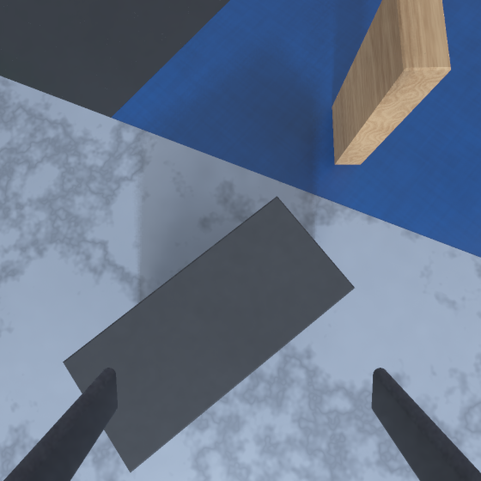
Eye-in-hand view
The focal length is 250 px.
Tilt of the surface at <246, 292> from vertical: 90°
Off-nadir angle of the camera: 9°
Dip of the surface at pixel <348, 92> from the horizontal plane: 90°
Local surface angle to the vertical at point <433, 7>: 90°
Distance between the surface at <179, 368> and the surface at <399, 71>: 17.0 centimetres
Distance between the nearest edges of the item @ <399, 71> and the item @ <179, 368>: 7.8 centimetres
